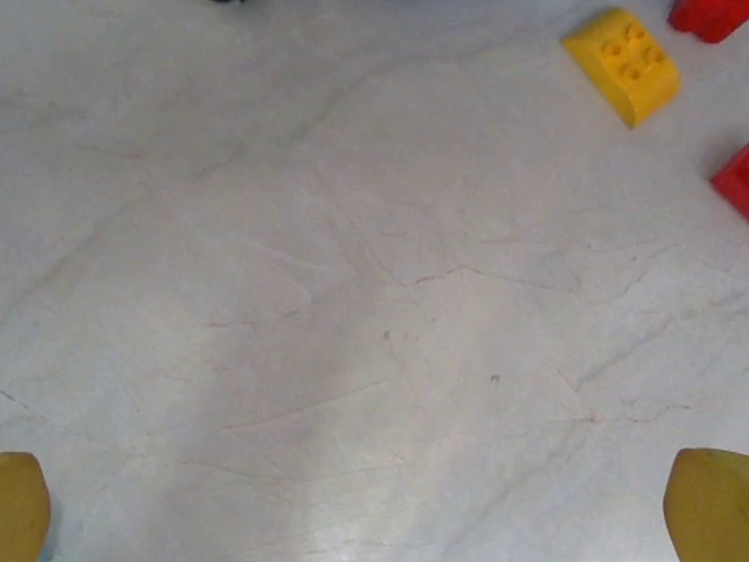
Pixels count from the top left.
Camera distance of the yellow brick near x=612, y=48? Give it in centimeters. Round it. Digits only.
33

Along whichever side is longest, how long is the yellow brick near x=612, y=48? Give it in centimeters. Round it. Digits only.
6

